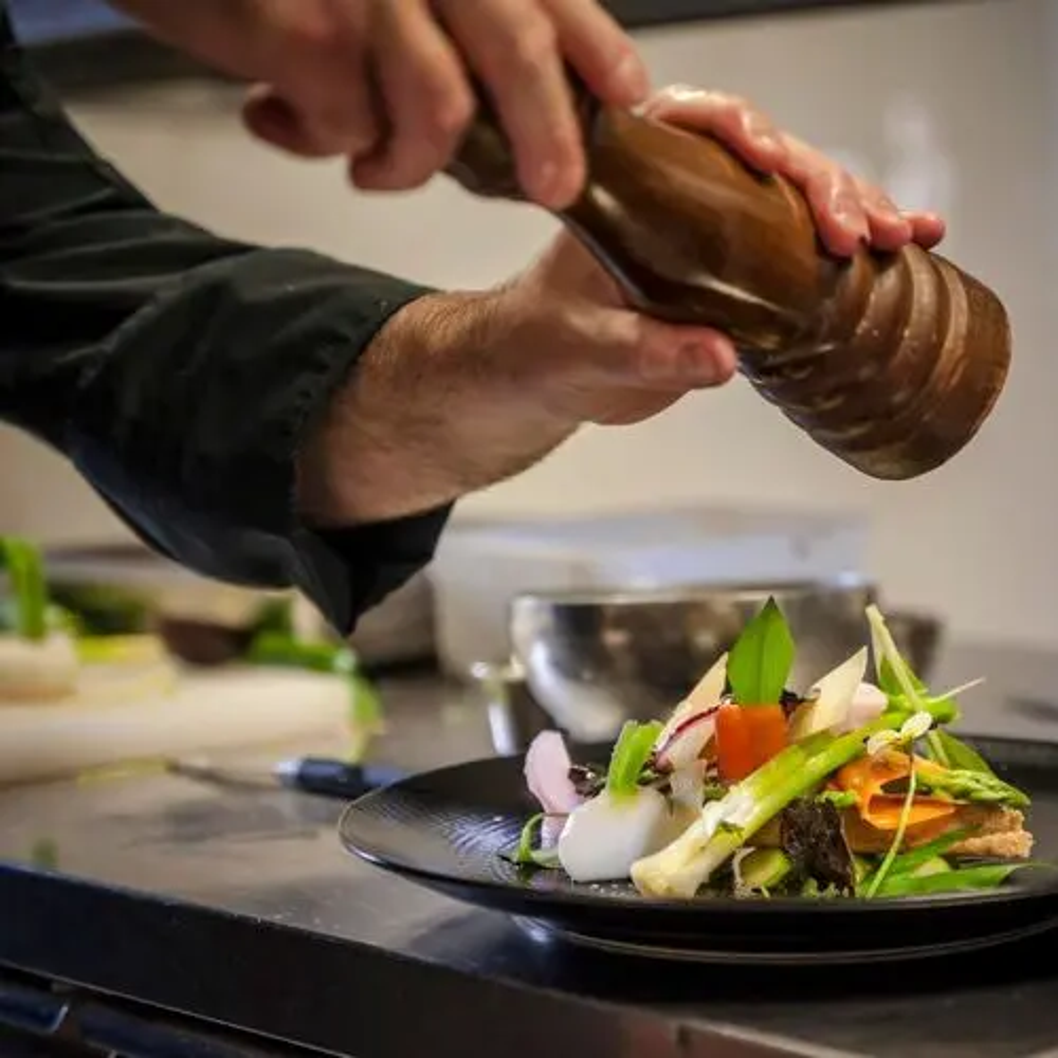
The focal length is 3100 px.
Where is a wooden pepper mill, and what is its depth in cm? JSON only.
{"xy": [779, 288], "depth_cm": 103.5}
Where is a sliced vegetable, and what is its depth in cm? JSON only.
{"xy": [743, 813], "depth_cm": 105.8}
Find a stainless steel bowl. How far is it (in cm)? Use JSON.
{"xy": [667, 644], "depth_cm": 146.4}
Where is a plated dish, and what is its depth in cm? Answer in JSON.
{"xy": [781, 788], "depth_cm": 106.9}
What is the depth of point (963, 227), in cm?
245.2
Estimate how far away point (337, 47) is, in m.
0.91
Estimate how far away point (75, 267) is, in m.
1.49
